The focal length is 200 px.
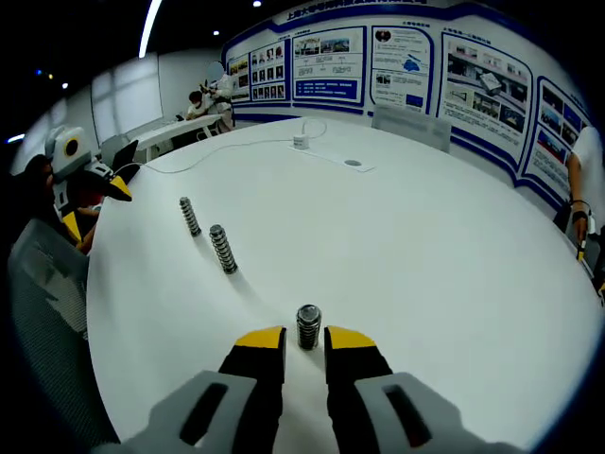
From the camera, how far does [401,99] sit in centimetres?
152.0

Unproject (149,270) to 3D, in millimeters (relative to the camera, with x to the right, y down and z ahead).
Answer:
(-200, 47, 195)

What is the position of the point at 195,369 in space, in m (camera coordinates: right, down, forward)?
(-0.093, 0.114, 0.120)

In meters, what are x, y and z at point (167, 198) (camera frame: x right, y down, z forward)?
(-0.286, -0.074, 0.337)

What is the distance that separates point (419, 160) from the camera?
1.726ft

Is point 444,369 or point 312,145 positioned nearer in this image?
point 444,369

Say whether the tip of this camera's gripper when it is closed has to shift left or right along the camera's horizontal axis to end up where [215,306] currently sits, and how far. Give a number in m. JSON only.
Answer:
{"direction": "left", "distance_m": 0.092}

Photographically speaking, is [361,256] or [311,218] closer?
[361,256]

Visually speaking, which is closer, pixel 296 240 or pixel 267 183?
pixel 296 240

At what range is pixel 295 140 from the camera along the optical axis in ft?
1.67

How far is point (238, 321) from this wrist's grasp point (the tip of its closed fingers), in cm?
7.5

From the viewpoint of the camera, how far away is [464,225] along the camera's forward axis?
0.893 ft

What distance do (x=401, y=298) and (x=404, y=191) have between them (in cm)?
24.6

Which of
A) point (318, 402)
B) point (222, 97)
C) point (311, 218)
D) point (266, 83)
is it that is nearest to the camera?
point (318, 402)

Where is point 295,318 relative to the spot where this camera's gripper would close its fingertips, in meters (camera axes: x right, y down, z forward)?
(-0.013, 0.013, 0.040)

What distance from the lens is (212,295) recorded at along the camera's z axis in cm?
17.9

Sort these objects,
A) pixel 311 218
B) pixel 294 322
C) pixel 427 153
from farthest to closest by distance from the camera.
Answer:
1. pixel 427 153
2. pixel 311 218
3. pixel 294 322

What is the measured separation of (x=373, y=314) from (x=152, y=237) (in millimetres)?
319

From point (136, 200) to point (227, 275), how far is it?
0.37 meters

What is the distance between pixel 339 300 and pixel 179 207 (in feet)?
1.02

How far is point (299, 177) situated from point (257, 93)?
361.3 centimetres

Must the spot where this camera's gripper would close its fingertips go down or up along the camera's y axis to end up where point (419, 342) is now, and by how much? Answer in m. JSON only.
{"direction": "down", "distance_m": 0.036}

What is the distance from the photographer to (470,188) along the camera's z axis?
0.40 meters

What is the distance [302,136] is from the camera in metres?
0.50

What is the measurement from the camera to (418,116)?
2.490 ft

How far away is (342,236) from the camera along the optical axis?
24.8 centimetres

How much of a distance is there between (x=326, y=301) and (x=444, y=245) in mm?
192
